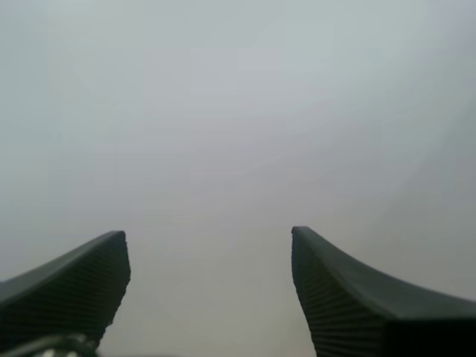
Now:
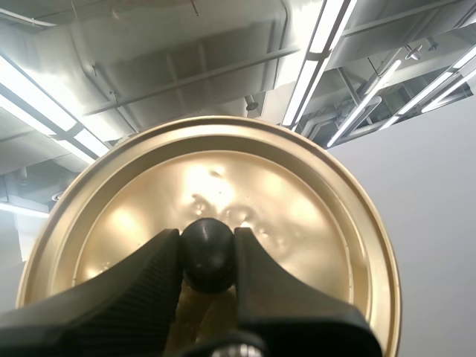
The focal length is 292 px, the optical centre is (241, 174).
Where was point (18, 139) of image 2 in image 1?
out of view
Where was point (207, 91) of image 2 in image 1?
out of view
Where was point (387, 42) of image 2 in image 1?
out of view
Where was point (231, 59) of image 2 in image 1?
out of view
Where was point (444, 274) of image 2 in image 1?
[407, 37]
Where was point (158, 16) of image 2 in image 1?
out of view
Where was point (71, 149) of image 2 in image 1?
out of view
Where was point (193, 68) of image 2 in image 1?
out of view
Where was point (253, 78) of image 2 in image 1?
out of view
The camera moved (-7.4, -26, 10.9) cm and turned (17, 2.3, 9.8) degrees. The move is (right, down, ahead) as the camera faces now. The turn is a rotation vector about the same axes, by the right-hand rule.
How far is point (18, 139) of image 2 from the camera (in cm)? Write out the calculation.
Same point in image 1: out of view, so can't triangulate
Depth by eye ~ 218.7 cm
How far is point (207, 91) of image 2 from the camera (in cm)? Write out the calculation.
Same point in image 1: out of view, so can't triangulate
Depth by eye ~ 234.6 cm
